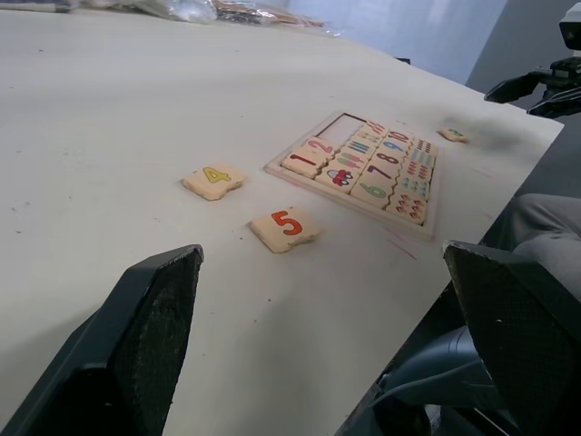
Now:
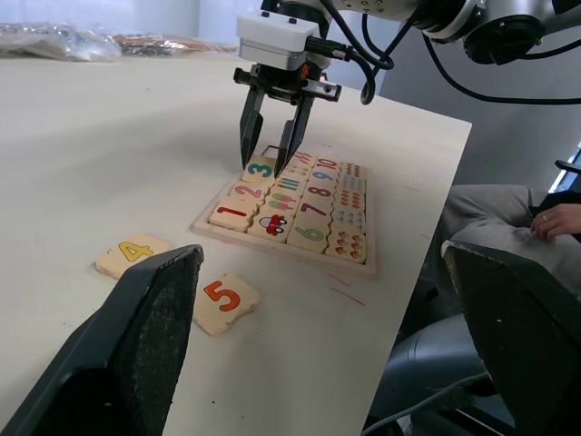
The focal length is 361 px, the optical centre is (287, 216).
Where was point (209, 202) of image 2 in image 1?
[284, 149]
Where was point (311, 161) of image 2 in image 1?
[383, 132]
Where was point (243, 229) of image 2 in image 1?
[312, 176]
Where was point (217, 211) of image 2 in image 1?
[290, 157]
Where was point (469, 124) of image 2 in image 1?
[560, 125]
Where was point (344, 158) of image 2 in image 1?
[417, 135]
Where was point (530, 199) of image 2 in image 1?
out of view
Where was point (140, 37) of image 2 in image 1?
[234, 4]
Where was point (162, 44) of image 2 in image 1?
[254, 12]
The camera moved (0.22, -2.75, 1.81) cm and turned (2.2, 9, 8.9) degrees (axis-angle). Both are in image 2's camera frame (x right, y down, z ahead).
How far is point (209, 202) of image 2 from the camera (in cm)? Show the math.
In image 1: (284, 149)
Lens distortion: small
With the camera's turn undone = (284, 149) rotated by (-2.2, -9, -8.9) degrees = (218, 168)
Disparity in y = 168 - 202 = -34 px
Pixels from centre = 168 - 216 = -48 px
Depth = (focal length * move down - pixels from centre * move ahead) / disparity = (361 * (-2.75) - (-48) * 1.81) / (-34) = (-992.75 - (-86.88)) / (-34) = -905.87 / (-34) = 26.6 cm
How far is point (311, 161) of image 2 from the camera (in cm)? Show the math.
In image 1: (383, 132)
Lens distortion: small
With the camera's turn undone = (383, 132) rotated by (-2.2, -9, -8.9) degrees = (311, 139)
Disparity in y = 139 - 161 = -22 px
Pixels from centre = 139 - 216 = -77 px
Depth = (focal length * move down - pixels from centre * move ahead) / disparity = (361 * (-2.75) - (-77) * 1.81) / (-22) = (-992.75 - (-139.37)) / (-22) = -853.38 / (-22) = 38.8 cm
